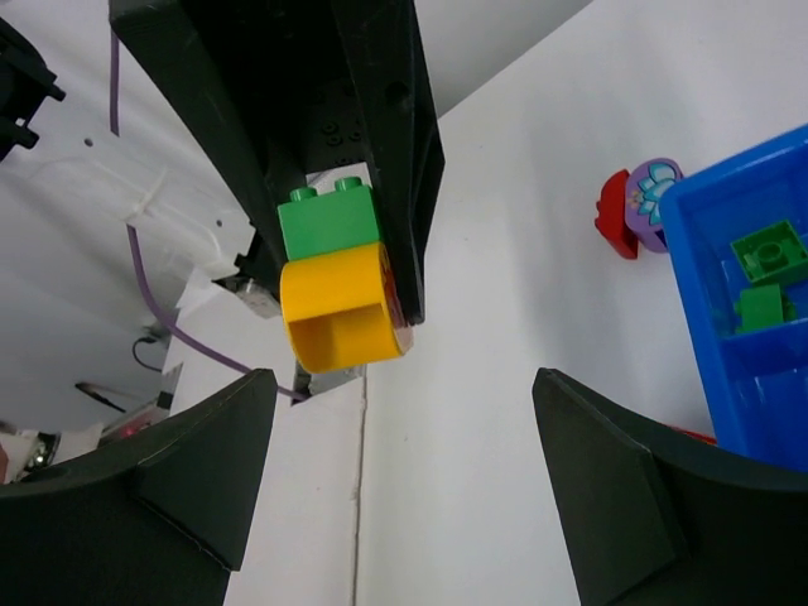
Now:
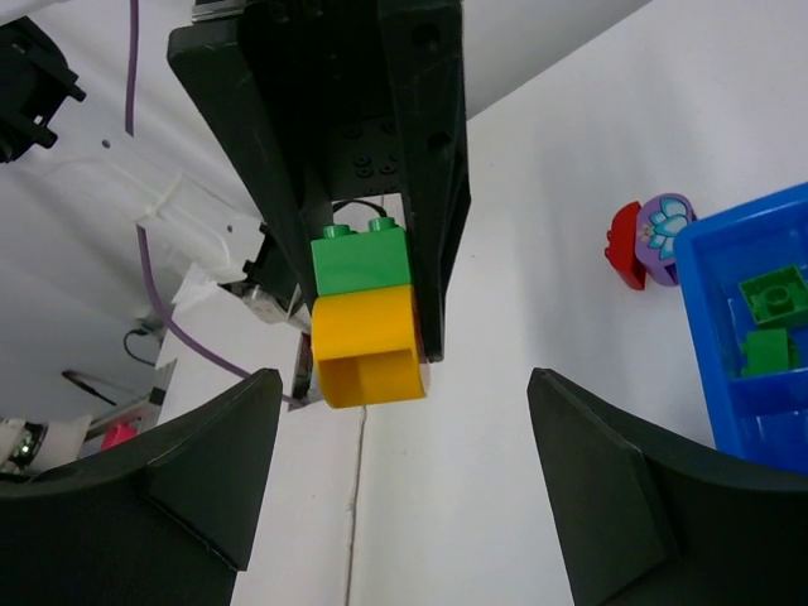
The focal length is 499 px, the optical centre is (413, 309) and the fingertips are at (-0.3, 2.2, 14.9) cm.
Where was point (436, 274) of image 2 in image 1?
[407, 231]
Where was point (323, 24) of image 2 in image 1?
out of view
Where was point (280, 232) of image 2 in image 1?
[247, 201]
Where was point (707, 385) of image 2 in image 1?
[698, 348]
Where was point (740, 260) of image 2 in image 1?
[729, 218]
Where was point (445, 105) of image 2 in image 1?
[398, 52]
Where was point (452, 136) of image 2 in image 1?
[409, 86]
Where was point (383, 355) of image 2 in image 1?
[353, 314]
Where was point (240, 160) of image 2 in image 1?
[197, 126]
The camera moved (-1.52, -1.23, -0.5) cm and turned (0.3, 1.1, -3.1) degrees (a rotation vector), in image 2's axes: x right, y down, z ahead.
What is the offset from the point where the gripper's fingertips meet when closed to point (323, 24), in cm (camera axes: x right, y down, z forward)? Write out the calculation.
In image 1: out of view, so can't triangulate
Estimated depth ≈ 14.7 cm
Right of the camera = (x - centre x) × depth / focal length = (323 - 413) × 14.7 / 499 = -2.7 cm
Down from the camera = (y - centre y) × depth / focal length = (24 - 309) × 14.7 / 499 = -8.4 cm
Offset = (right, down, depth) - fingertips = (-2.7, -8.4, 14.7) - (-0.3, 2.2, 14.9) = (-2.4, -10.6, -0.2) cm
Is that point where the fingertips would close? no
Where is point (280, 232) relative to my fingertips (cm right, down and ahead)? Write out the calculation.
In image 1: (247, 201)
Lens distortion: small
With the camera's turn undone = (247, 201) rotated by (-0.3, -1.1, 3.1) degrees = (243, 194)
Disparity in y = 194 - 232 = -38 px
Pixels from centre = 194 - 309 = -115 px
Depth = (focal length × move down - pixels from centre × move ahead) / disparity = (499 × (-1.23) - (-115) × (-0.5)) / (-38) = (-613.77 - 57.5) / (-38) = -671.27 / (-38) = 17.7 cm
Right of the camera = (x - centre x) × depth / focal length = (280 - 413) × 17.7 / 499 = -4.7 cm
Down from the camera = (y - centre y) × depth / focal length = (232 - 309) × 17.7 / 499 = -2.7 cm
Offset = (right, down, depth) - fingertips = (-4.7, -2.7, 17.7) - (-0.3, 2.2, 14.9) = (-4.4, -4.9, 2.8) cm
Is that point where the fingertips would close? no
